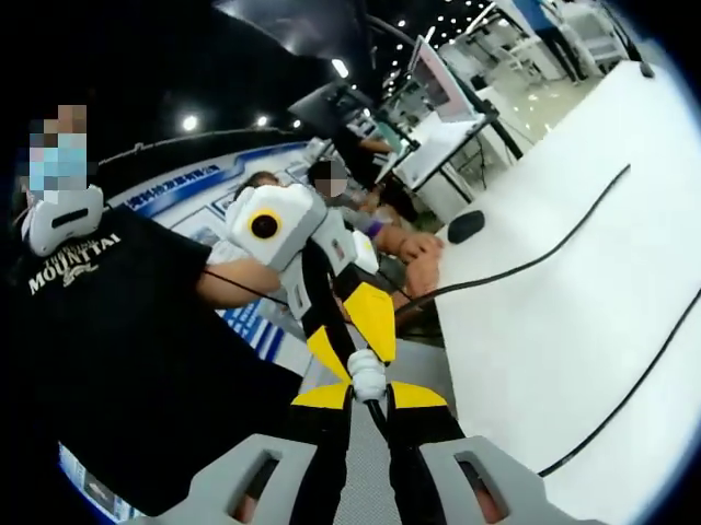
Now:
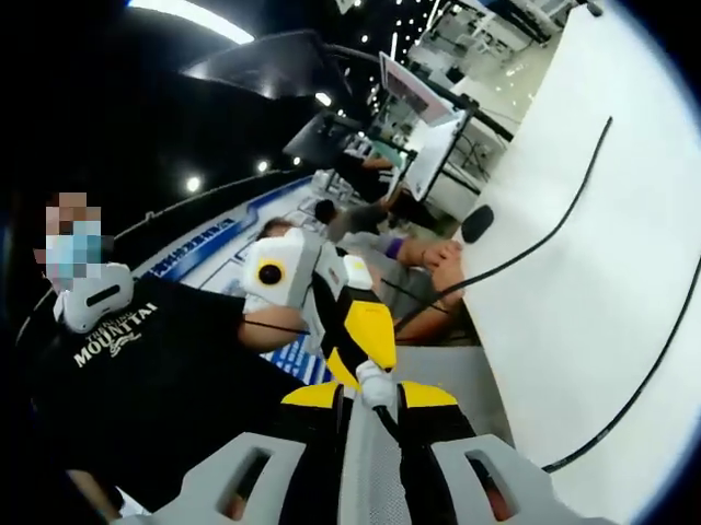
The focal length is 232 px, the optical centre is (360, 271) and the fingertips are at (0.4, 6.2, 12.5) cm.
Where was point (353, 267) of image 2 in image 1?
[362, 245]
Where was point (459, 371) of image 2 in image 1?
[418, 368]
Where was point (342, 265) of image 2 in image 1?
[350, 240]
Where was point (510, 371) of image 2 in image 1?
[473, 379]
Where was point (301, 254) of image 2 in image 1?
[305, 214]
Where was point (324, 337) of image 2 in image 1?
[308, 311]
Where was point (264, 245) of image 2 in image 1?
[266, 194]
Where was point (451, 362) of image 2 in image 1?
[413, 358]
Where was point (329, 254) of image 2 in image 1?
[335, 223]
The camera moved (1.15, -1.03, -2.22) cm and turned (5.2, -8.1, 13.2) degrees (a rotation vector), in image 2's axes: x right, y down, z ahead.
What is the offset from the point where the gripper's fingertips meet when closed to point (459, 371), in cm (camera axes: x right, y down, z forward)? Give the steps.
In image 1: (418, 368)
Lens distortion: too large to triangulate
Depth ≈ 31.6 cm
Right of the camera ≈ 15.5 cm
Down from the camera ≈ 15.6 cm
Offset = (right, down, depth) - fingertips = (15.5, 15.6, 31.6) - (0.4, 6.2, 12.5) = (15.1, 9.4, 19.1) cm
Would closing now pinch that exact spot? no
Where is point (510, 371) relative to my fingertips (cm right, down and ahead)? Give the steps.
In image 1: (473, 379)
Lens distortion: too large to triangulate
Depth ≈ 24.2 cm
Right of the camera ≈ 20.2 cm
Down from the camera ≈ 13.4 cm
Offset = (right, down, depth) - fingertips = (20.2, 13.4, 24.2) - (0.4, 6.2, 12.5) = (19.8, 7.2, 11.7) cm
Would closing now pinch that exact spot? no
